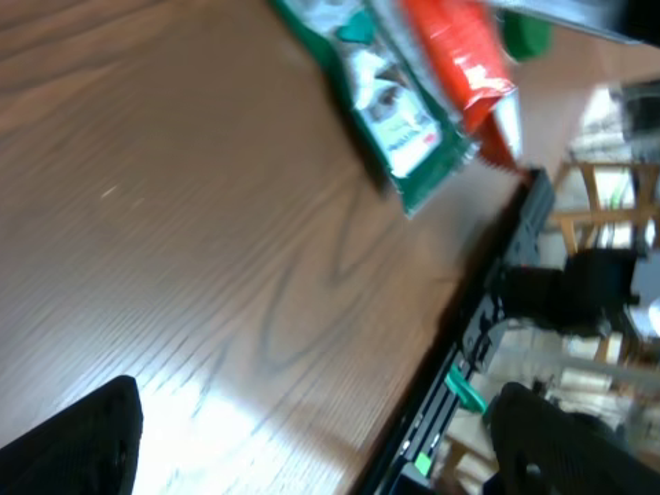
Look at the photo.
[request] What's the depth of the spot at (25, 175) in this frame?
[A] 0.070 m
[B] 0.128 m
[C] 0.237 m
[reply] [C]
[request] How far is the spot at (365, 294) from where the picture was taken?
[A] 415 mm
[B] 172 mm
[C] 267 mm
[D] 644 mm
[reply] [A]
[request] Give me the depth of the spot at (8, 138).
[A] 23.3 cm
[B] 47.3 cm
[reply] [A]
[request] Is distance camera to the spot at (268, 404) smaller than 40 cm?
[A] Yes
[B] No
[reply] [A]
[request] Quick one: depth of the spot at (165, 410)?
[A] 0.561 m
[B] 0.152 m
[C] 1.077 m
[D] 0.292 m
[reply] [D]
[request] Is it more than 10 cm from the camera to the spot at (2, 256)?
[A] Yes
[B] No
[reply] [A]
